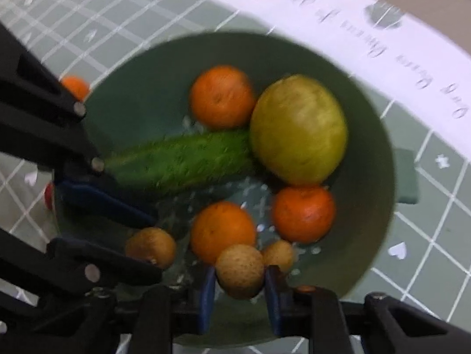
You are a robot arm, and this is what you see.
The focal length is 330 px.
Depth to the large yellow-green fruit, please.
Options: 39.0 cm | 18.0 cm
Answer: 18.0 cm
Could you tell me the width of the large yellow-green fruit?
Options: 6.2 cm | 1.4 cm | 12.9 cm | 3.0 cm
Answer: 6.2 cm
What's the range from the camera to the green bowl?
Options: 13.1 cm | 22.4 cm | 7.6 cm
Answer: 22.4 cm
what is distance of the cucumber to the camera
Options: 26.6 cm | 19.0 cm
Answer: 19.0 cm
